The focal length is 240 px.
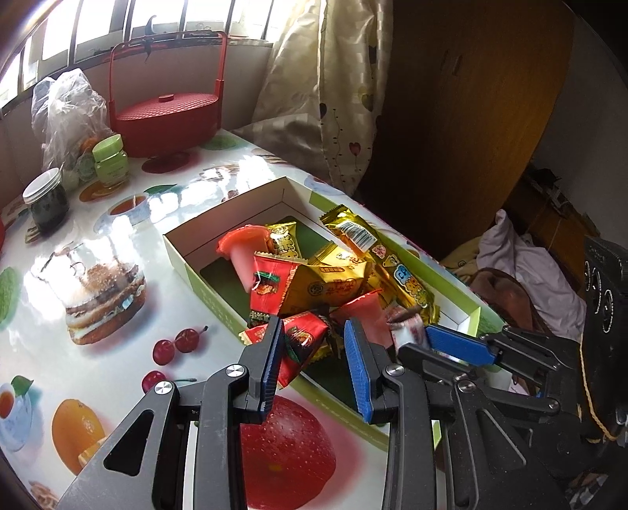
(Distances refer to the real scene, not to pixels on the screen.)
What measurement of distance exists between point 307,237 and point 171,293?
141 millimetres

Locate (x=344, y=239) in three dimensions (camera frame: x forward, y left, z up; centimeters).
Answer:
(19.7, -2.7, 2.0)

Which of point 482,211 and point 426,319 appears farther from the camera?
point 482,211

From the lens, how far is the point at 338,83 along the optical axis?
51.4 cm

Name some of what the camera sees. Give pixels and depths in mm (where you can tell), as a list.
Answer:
- green-and-white cardboard box (177, 251)
- white packet (408, 332): 158 mm
- long gold bar (393, 267): 185 mm
- plastic bag (67, 106)
- dark jar (45, 204)
- green jar (110, 161)

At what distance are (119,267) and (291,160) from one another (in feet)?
1.728

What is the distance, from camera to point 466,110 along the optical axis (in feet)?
1.872

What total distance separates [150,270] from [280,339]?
15.2 centimetres

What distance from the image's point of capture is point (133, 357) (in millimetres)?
131

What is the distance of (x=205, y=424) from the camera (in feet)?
0.171

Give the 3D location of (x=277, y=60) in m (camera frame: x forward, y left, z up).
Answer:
(0.514, 0.100, 0.595)

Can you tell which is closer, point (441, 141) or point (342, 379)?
point (342, 379)

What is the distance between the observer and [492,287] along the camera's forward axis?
2.041ft

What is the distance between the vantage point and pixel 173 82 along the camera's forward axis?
382 millimetres

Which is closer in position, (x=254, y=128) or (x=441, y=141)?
(x=254, y=128)

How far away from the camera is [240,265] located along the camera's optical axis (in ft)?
0.567

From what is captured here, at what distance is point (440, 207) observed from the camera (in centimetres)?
82.8

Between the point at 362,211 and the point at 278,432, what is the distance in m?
0.259
